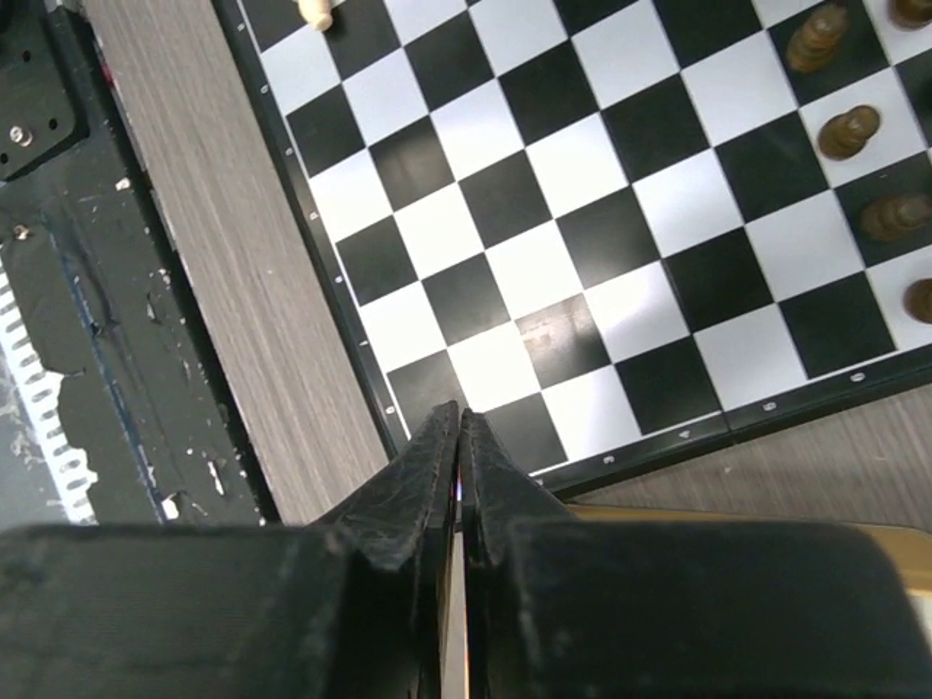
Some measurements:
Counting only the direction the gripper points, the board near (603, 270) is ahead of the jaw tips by 103 millimetres.
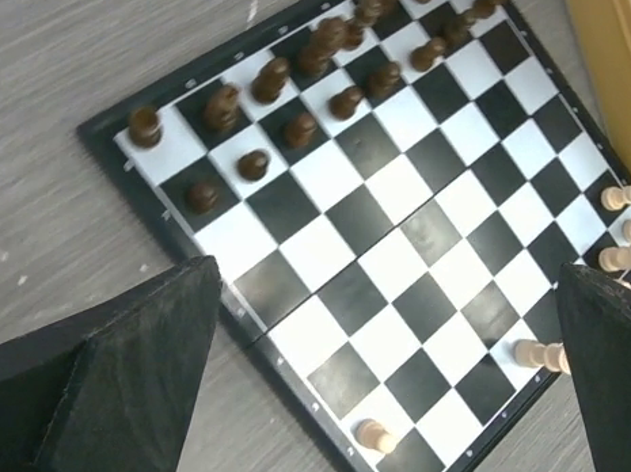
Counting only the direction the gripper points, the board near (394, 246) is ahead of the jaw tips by 121 millimetres.
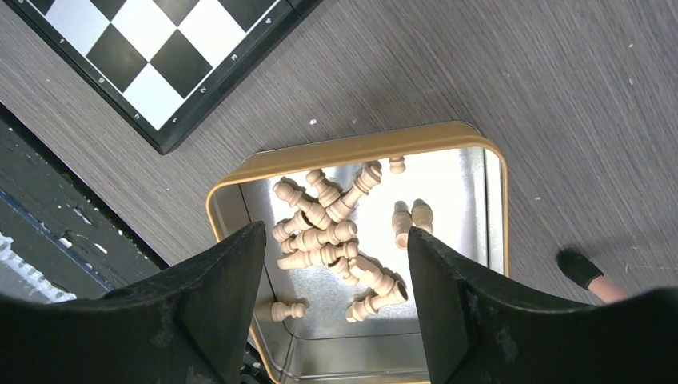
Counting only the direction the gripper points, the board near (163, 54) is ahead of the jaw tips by 130 millimetres.
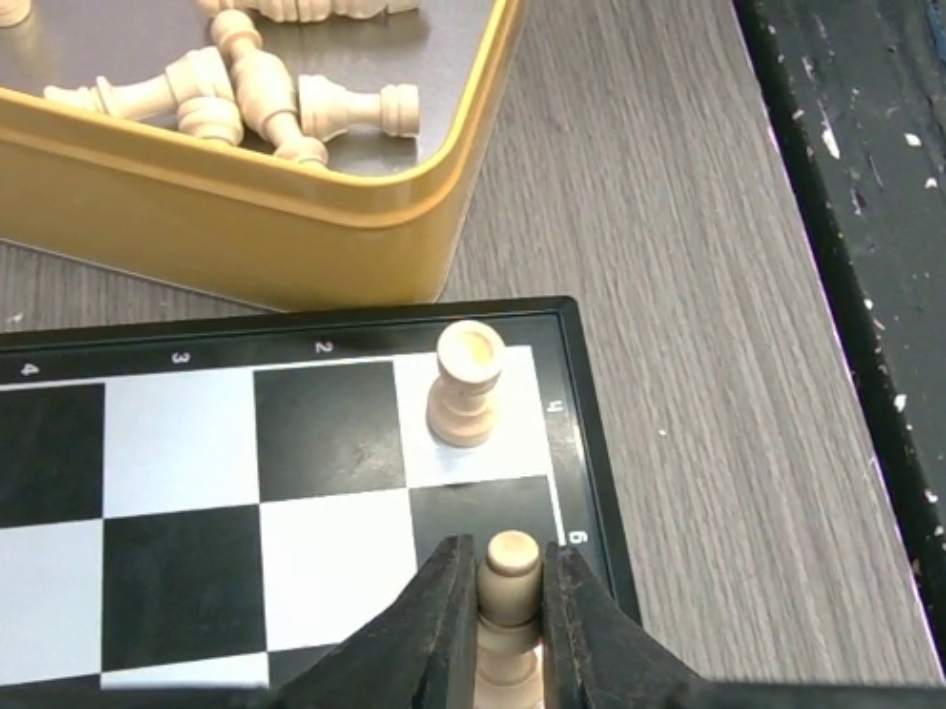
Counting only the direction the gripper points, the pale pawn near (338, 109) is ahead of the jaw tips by 125 millimetres.
